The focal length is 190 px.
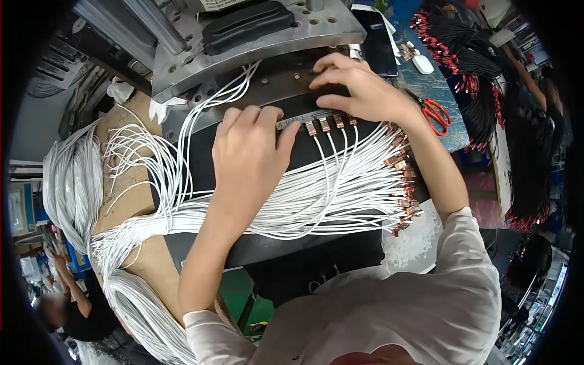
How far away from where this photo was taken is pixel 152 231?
0.27m

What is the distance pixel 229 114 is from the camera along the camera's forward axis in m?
0.20

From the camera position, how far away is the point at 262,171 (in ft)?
0.62

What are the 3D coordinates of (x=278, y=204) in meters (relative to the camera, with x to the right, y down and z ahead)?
(-0.023, 0.023, 0.285)

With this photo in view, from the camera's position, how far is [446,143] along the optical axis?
0.30 m

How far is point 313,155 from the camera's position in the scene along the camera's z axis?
0.30 metres

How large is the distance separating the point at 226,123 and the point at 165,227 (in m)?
0.22

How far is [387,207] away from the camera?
11.66 inches

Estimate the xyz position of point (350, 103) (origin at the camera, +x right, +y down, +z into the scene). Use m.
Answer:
(0.078, -0.118, 0.229)

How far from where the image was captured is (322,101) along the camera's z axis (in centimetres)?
25.6

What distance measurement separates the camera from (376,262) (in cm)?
47.7

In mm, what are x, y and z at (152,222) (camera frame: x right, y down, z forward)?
(-264, 60, 272)

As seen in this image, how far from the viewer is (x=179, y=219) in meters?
0.27
